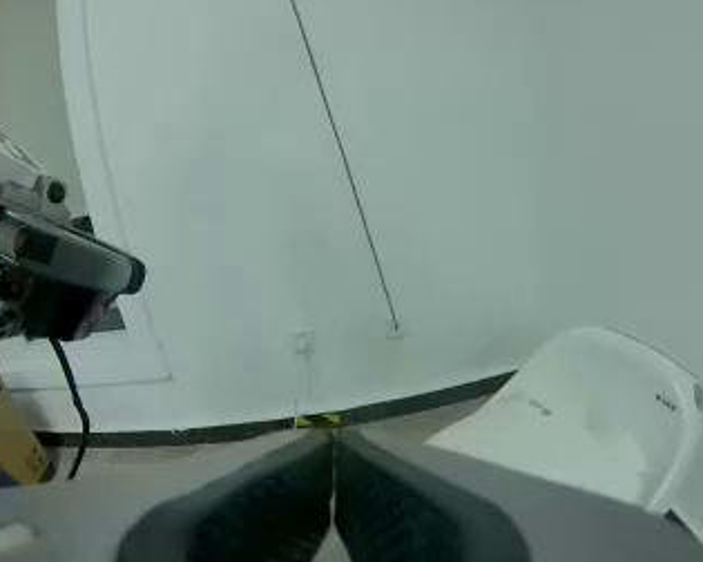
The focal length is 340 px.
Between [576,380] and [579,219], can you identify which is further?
[579,219]

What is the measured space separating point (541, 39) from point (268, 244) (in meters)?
1.215

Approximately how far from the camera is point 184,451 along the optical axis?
1.241 meters

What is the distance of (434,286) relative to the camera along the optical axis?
120.5 cm

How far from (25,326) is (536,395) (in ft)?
2.971

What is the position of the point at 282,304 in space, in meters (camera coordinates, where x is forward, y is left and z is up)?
(1.143, 0.237, -0.082)

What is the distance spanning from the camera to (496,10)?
920mm

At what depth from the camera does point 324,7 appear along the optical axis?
0.859m

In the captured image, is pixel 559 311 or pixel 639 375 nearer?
pixel 639 375

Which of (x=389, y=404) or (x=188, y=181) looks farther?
(x=389, y=404)

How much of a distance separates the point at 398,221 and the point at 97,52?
1.161 meters

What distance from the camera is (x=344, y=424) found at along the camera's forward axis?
1307 mm

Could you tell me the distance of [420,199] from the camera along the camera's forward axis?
3.602 feet

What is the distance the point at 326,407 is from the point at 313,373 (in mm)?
169

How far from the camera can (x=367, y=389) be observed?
1.302 meters

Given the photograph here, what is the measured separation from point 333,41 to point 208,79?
1.328 ft

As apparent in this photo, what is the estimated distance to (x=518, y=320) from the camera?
131.0 cm

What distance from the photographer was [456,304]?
1242 millimetres

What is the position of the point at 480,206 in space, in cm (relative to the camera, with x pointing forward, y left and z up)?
(113.5, -45.7, 26.0)

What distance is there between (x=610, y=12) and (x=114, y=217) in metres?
1.619

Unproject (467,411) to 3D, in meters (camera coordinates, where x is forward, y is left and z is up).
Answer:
(1.345, -0.486, -0.548)

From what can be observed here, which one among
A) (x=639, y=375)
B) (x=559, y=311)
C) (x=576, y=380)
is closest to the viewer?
(x=639, y=375)

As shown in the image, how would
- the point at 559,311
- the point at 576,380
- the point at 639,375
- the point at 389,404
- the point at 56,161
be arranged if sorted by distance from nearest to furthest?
the point at 639,375 → the point at 576,380 → the point at 56,161 → the point at 559,311 → the point at 389,404
